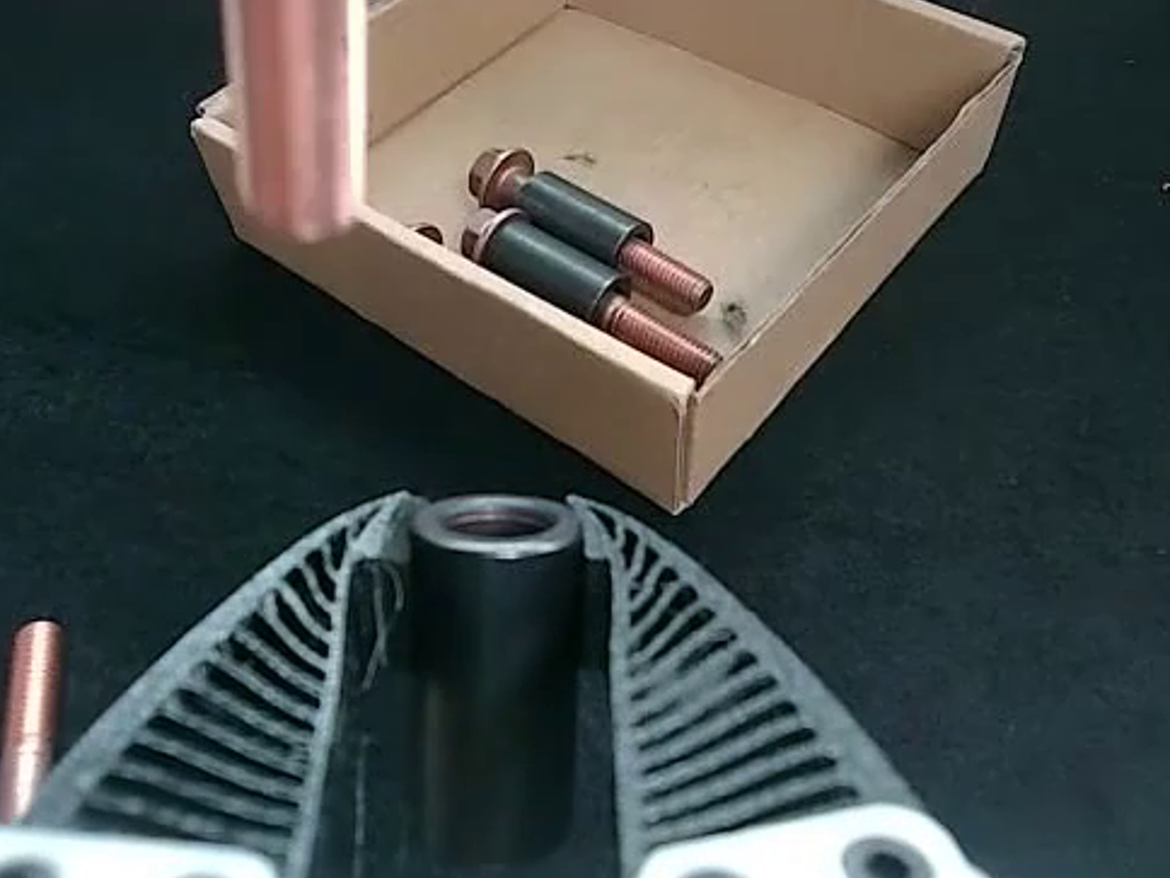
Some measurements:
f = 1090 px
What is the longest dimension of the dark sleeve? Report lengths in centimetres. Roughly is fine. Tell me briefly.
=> 4 cm.
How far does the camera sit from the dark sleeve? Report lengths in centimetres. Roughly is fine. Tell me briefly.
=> 12 cm, roughly.
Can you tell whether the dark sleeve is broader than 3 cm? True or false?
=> False
